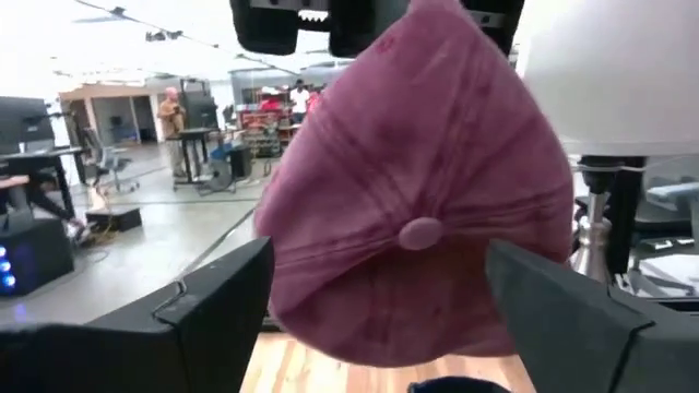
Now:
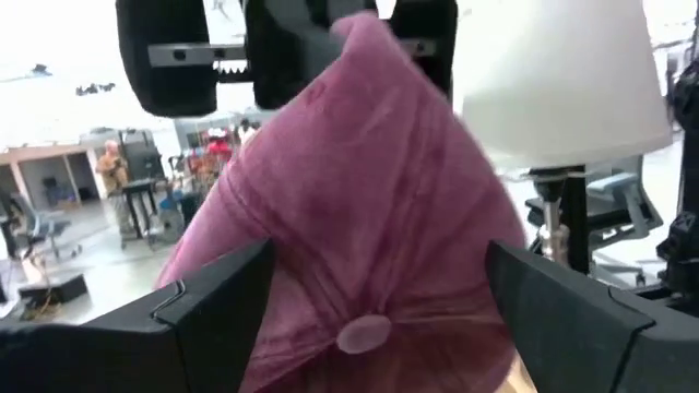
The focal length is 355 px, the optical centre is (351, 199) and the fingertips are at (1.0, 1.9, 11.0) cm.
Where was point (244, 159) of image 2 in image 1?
[329, 97]
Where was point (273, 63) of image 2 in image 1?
[349, 16]
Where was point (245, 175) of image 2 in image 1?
[330, 109]
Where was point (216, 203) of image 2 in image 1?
[309, 132]
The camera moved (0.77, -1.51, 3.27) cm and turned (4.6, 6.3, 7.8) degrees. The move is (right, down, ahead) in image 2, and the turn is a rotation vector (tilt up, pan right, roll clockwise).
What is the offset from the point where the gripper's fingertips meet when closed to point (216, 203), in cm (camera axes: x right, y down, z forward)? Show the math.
In image 1: (309, 132)
Lens distortion: small
Corrected for the turn = (309, 132) rotated by (-4.6, -6.3, -7.8) degrees = (263, 169)
Shift in x = 263 − 216 = 47 px
Pixels from centre = 263 − 351 = -88 px
Depth = (focal length × move right − pixels from centre × move ahead) ÷ shift = (355 × 0.77 − (-88) × 3.27) ÷ 47 = (273.35 − (-287.76)) ÷ 47 = 561.11 ÷ 47 = 11.9 cm
Right of the camera = (x − centre x) × depth ÷ focal length = (216 − 351) × 11.9 ÷ 355 = -4.5 cm
Down from the camera = (y − centre y) × depth ÷ focal length = (203 − 199) × 11.9 ÷ 355 = 0.1 cm
Offset = (right, down, depth) − fingertips = (-4.5, 0.1, 11.9) − (1.0, 1.9, 11.0) = (-5.5, -1.8, 0.9) cm
Is that point where the fingertips would close? no
